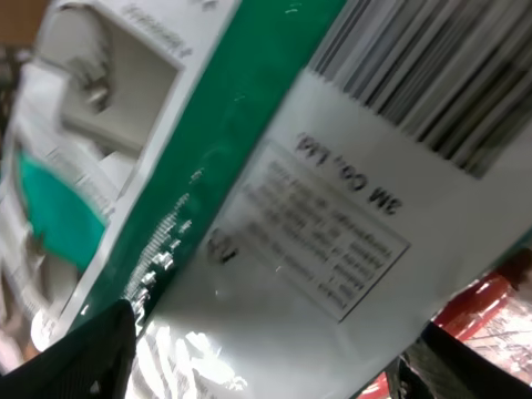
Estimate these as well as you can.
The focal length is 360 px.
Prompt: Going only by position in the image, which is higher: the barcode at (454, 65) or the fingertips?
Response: the barcode at (454, 65)

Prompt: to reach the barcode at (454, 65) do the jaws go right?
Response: yes

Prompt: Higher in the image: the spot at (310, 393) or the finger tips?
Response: the finger tips

